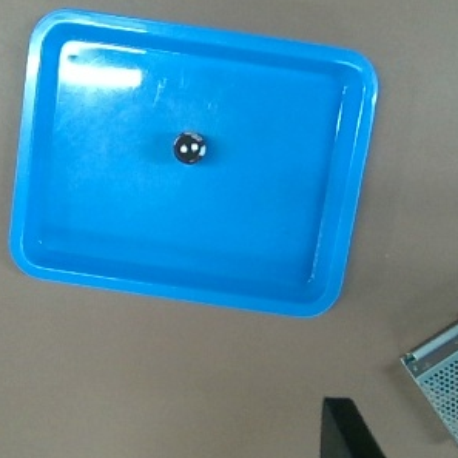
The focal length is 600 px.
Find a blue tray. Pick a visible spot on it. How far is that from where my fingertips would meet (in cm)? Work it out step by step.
Where the fingertips would meet: at (144, 430), depth ≈ 16.4 cm
Blue tray: at (244, 227), depth ≈ 61.7 cm
Ahead = object depth - fingertip depth = 61.7 - 16.4 = 45.3 cm
Right of the fingertips ≈ 7.4 cm
Down from the fingertips ≈ -3.8 cm
Total distance = √(ahead² + right² + down²) = √(45.3² + 7.4² + (-3.8)²) = 46.1 cm
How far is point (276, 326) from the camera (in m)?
0.634
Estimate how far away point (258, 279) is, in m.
0.621
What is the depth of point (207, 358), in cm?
64.1
